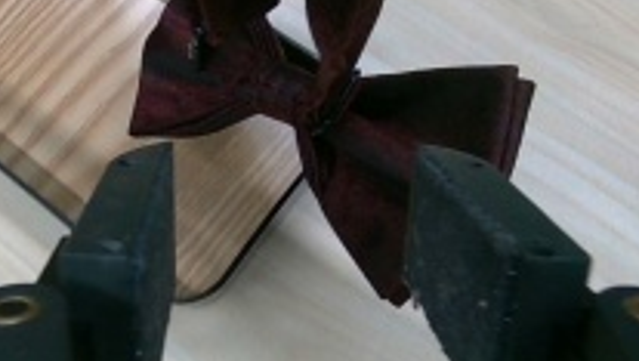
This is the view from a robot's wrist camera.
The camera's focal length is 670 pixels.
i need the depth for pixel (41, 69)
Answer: 24.9 cm
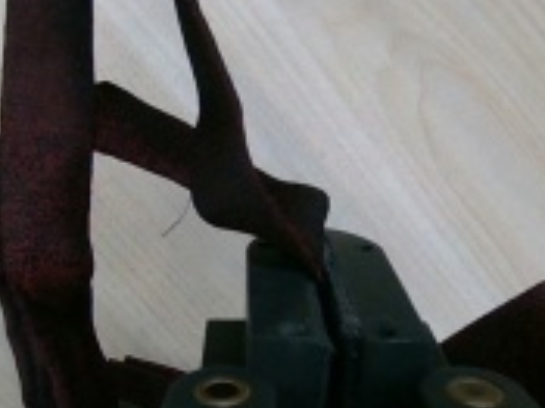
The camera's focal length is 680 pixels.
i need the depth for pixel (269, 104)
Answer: 19.9 cm
